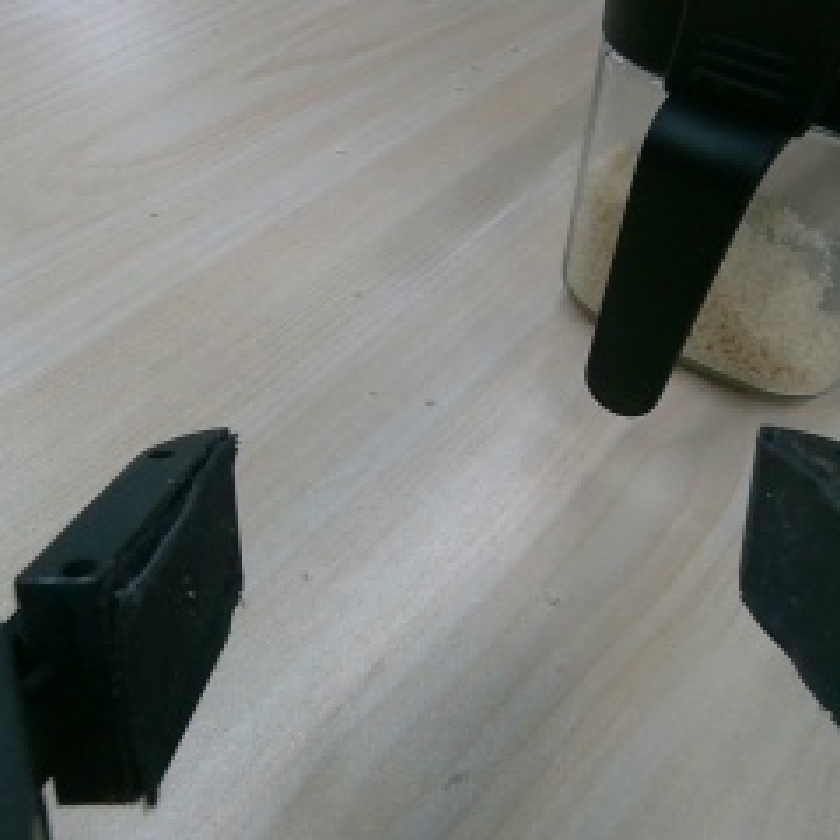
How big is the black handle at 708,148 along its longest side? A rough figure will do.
In real life, the black handle at 708,148 is about 2 in long.
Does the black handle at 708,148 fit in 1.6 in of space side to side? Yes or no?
yes
